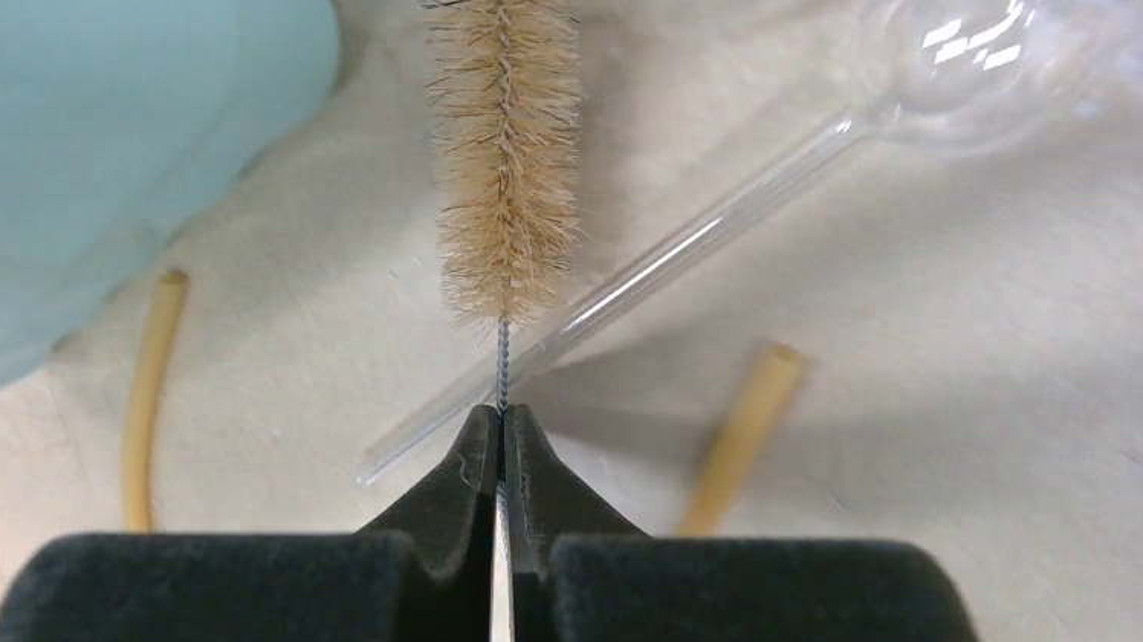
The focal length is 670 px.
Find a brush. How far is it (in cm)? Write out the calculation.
Position in the image: (503, 28)
Opposite edges: (444, 193), (574, 186)
Span in pixels = sqrt((574 - 444)**2 + (193 - 186)**2) = 130 px
Physical span ~ 2.3 cm
Distance from the camera = focal length * physical span / span in pixels = 670 * 2.3 / 130 = 11.9 cm
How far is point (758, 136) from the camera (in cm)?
12.0
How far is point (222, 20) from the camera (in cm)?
10.5
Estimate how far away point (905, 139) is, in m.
0.112
